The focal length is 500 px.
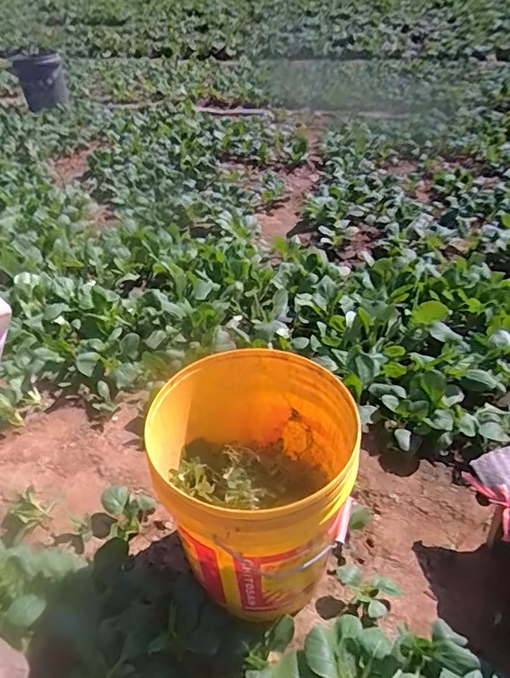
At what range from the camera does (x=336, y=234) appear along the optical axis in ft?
6.238

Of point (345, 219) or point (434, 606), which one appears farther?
point (345, 219)

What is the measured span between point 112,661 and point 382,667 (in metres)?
0.404

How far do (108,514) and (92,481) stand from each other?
0.109 m

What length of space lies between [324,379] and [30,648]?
619 millimetres

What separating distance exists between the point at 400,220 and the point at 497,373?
0.926 metres

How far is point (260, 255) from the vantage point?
1732 mm

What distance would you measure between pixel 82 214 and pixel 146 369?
1090 millimetres

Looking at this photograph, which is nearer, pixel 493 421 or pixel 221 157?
pixel 493 421

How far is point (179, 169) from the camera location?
91.70 inches

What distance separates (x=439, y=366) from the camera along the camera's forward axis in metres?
1.233

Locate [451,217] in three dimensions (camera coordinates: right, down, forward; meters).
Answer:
(0.817, -0.504, 2.102)

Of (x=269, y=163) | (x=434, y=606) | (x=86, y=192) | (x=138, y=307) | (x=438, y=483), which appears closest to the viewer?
(x=434, y=606)

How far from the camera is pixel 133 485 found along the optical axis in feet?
3.456

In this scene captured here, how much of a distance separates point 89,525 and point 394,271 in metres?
1.082

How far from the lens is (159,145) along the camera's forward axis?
2.533 meters

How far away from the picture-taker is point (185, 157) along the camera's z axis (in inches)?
94.00

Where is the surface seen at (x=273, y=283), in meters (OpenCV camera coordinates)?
(0.056, -0.172, 1.568)

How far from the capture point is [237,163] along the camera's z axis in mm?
2533

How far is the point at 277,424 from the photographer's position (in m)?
0.900

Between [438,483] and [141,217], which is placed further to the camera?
[141,217]

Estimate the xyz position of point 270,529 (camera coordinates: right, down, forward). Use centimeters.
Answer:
(2.0, 23.6, 62.0)

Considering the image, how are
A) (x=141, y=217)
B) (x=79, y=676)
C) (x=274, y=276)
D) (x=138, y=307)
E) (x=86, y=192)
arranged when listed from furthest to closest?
(x=86, y=192), (x=141, y=217), (x=274, y=276), (x=138, y=307), (x=79, y=676)
